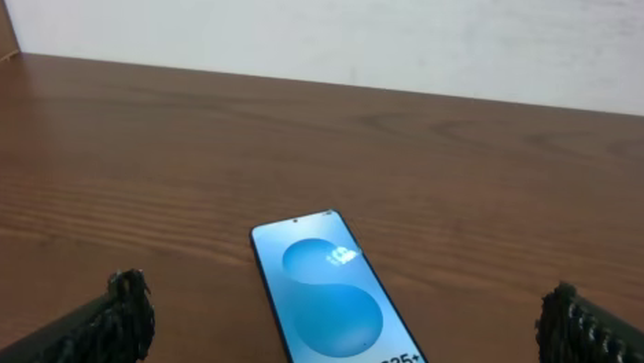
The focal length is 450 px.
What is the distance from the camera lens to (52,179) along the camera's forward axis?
0.407 m

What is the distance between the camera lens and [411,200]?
40.0cm

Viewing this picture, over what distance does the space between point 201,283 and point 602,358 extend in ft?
0.910

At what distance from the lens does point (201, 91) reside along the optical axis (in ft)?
1.879

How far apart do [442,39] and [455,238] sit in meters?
0.297

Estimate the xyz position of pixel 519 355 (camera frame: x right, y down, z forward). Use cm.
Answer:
(12.2, 10.7, 27.3)

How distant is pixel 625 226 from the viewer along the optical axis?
0.376 meters

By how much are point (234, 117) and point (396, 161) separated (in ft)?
0.640

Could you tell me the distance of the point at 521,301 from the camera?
30.7cm

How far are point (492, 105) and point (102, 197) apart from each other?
1.515 feet

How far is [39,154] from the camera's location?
44.0 centimetres

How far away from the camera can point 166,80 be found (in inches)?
23.49

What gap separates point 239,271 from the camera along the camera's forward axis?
32.6 cm

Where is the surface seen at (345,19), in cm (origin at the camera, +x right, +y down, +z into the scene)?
(3.0, -20.5, 55.6)

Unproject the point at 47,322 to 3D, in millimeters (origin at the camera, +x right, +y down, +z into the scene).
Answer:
(-169, 86, 287)

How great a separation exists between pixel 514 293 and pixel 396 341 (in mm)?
102

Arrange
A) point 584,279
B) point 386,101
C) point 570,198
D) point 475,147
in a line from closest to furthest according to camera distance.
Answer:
point 584,279, point 570,198, point 475,147, point 386,101

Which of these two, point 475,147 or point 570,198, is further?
point 475,147

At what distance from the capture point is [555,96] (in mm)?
567

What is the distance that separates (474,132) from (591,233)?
179 millimetres

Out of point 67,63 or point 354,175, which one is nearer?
point 354,175

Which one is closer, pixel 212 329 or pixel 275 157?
pixel 212 329

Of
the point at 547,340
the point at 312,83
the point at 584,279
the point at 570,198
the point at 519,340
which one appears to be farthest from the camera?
the point at 312,83
